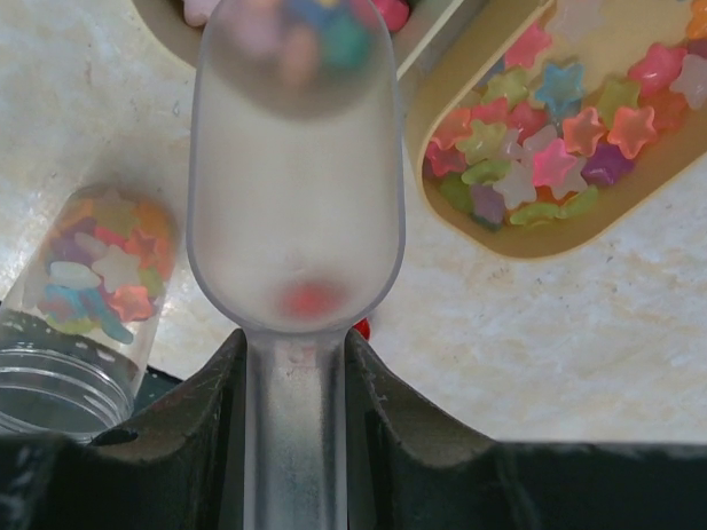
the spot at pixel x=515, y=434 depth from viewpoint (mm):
434
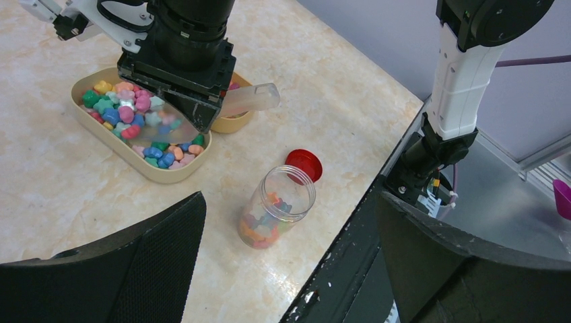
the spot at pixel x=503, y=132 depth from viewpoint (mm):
749
